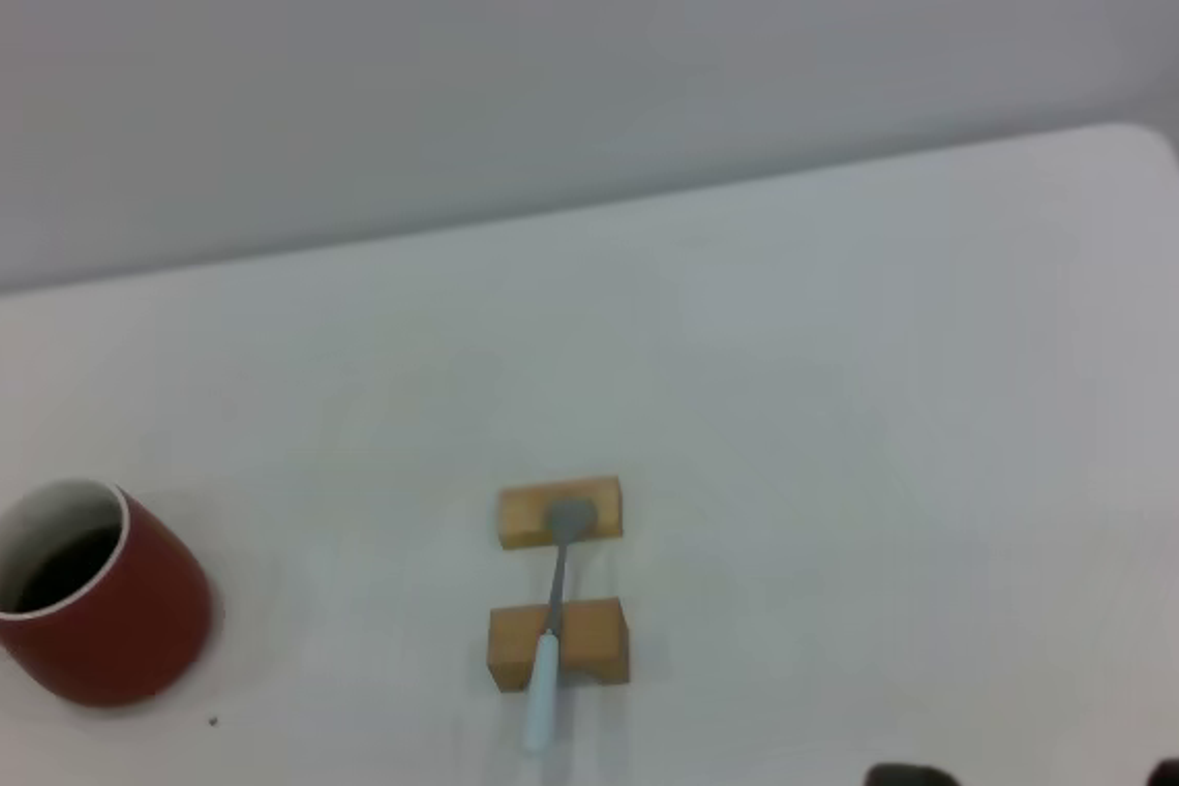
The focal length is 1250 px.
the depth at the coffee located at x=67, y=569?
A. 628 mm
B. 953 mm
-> A.
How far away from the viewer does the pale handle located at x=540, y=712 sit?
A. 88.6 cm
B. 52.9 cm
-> B.
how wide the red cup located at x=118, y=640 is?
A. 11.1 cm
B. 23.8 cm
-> A.
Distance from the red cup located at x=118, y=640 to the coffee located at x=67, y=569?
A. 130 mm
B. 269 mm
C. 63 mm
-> C.
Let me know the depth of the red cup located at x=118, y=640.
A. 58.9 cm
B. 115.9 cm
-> A.
